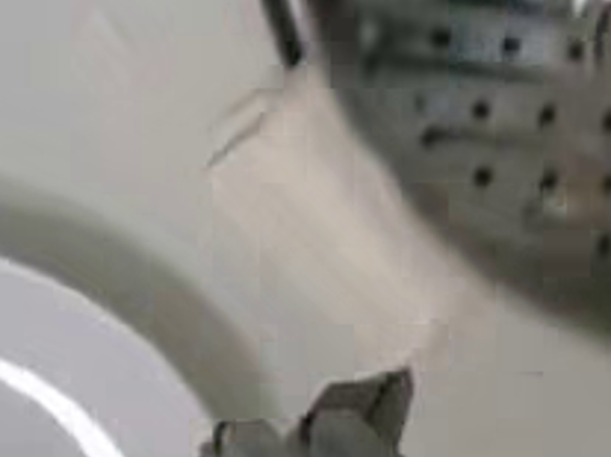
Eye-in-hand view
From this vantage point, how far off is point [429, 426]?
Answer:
Point [429, 426] sits about 50.2 cm away.
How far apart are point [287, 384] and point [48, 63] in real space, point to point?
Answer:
Best guess: 18.2 cm.
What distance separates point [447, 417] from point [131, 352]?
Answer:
About 15.7 cm apart.
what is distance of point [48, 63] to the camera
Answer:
I'd say 45.4 cm.
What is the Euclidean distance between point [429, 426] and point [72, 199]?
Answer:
That's roughly 20.3 cm.
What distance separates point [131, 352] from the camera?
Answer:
Close to 46.4 cm.
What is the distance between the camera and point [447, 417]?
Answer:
Close to 50.2 cm.
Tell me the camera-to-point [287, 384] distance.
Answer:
Around 48.9 cm.
